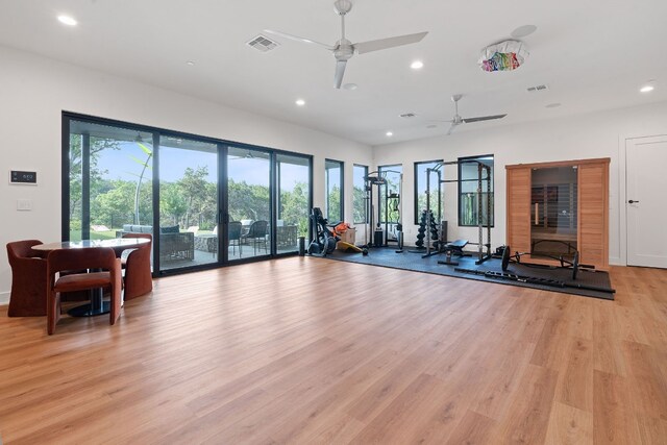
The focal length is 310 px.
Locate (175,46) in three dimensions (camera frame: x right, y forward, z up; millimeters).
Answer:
(-1962, 3877, 2189)

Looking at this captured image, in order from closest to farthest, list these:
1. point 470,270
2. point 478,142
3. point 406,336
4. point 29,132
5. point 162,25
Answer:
1. point 406,336
2. point 162,25
3. point 29,132
4. point 470,270
5. point 478,142

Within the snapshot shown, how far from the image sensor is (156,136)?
17.6 ft

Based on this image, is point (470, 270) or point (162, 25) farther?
point (470, 270)

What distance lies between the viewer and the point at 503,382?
6.84 ft

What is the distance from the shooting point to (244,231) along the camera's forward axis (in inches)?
268

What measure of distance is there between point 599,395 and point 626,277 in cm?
461

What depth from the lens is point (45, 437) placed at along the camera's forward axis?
159 cm

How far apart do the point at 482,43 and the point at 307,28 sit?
211 centimetres

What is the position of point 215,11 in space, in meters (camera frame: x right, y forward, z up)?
(-1.22, 3.21, 2.17)

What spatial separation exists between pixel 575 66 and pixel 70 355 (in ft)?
22.1

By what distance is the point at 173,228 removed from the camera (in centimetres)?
568

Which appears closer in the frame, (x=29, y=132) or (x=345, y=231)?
(x=29, y=132)

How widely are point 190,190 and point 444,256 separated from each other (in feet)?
18.8

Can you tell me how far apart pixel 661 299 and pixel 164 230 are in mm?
7399

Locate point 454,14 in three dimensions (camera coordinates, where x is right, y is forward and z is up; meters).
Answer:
(1.26, 3.23, 2.16)

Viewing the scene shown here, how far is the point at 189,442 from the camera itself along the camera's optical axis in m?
1.56

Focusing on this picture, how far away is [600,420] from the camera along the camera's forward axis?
1.71 m

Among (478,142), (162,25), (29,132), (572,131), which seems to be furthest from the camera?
(478,142)

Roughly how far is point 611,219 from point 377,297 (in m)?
5.71

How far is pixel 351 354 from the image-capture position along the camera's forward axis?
250cm

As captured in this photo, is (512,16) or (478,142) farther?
(478,142)

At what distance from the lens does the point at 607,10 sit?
3.18 meters
